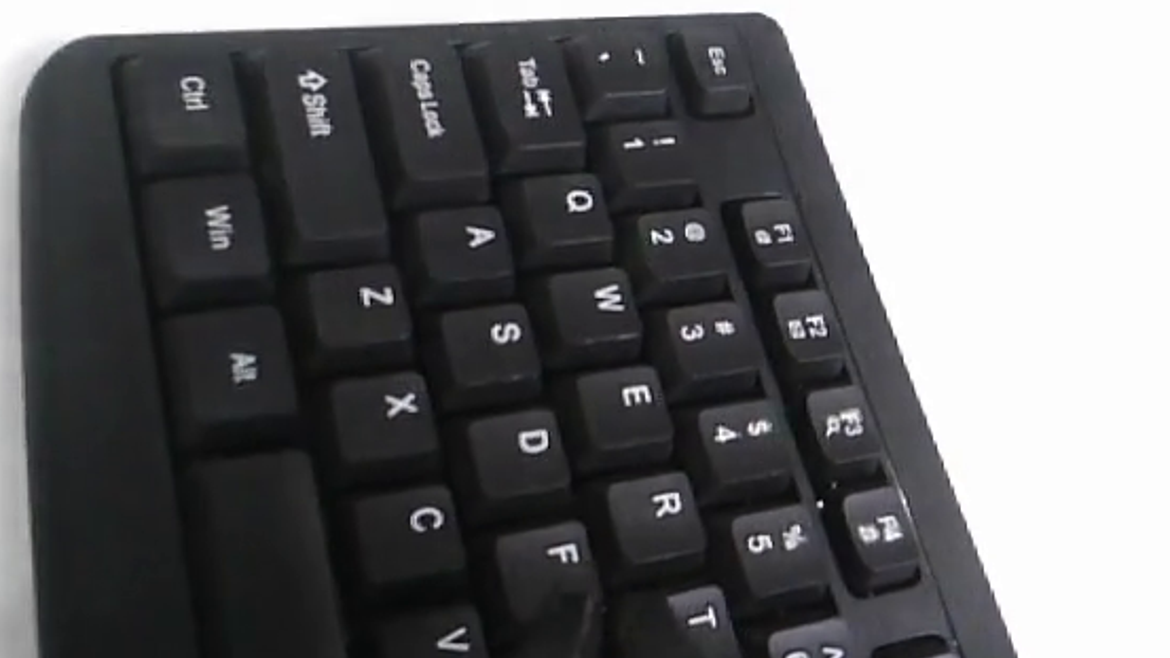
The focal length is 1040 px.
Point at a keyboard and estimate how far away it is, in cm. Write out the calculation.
Pixel: (432, 326)
Endpoints: (34, 528), (952, 496)
Span in pixels = √((952 − 34)² + (528 − 496)²) = 919 px
True span ≈ 14.7 cm
Depth = focal length × true span ÷ span in pixels = 1040 × 14.7 ÷ 919 = 16.6 cm
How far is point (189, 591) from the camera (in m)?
0.147
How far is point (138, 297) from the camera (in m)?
0.160
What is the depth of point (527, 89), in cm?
18.8
